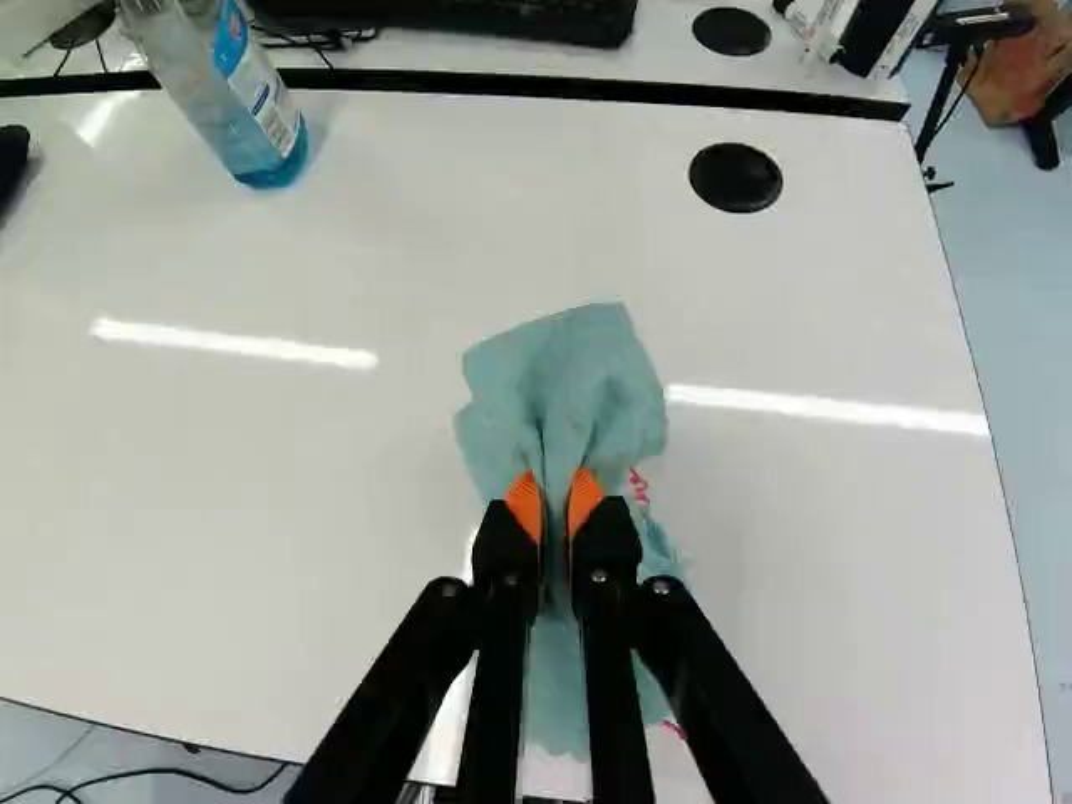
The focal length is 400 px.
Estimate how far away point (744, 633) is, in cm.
26.6
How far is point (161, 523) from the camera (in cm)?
27.9
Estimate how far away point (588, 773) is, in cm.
24.0
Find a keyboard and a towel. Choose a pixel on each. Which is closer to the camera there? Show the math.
Keyboard: at (593, 24), depth: about 42.5 cm
Towel: at (566, 389), depth: about 16.2 cm
Comparison: 16.2 < 42.5
Closer to the camera: towel
